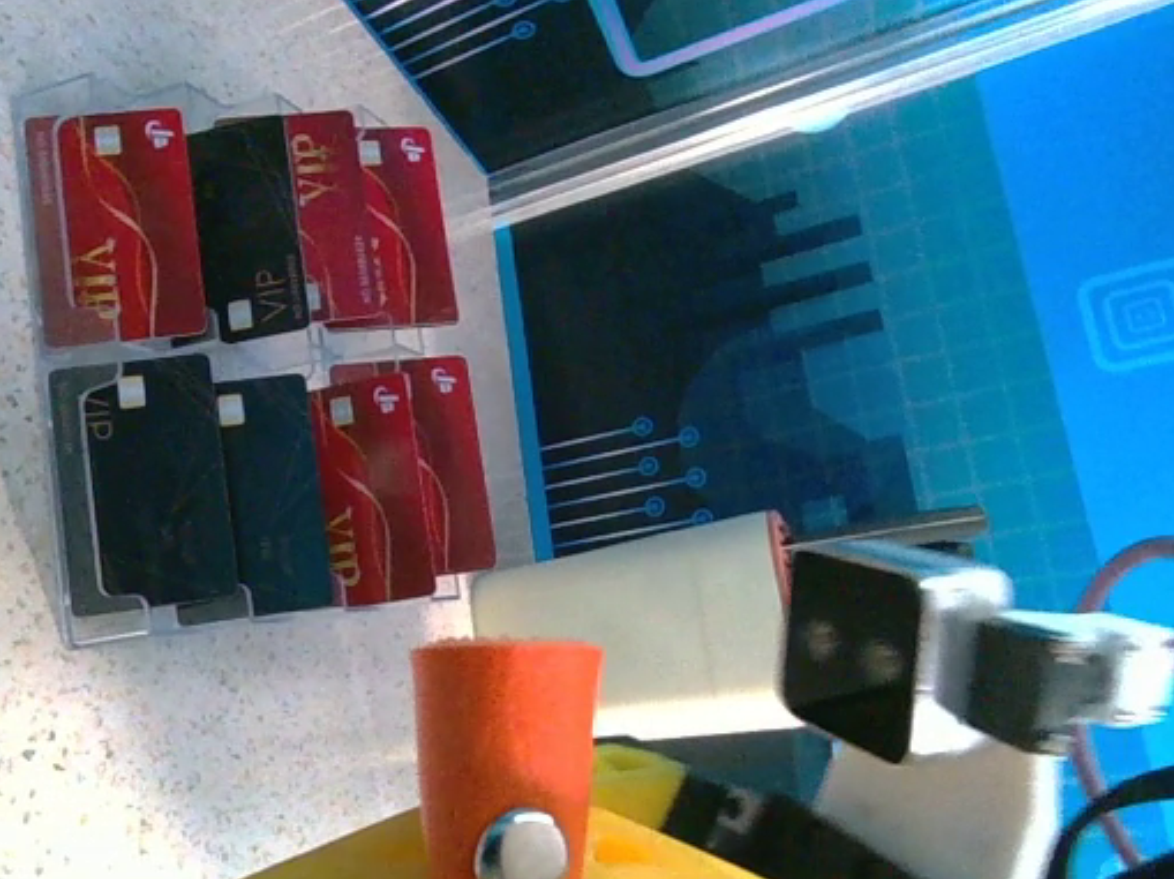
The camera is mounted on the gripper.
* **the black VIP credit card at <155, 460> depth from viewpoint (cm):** 30.5
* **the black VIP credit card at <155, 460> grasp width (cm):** 4.4
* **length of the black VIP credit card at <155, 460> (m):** 0.084
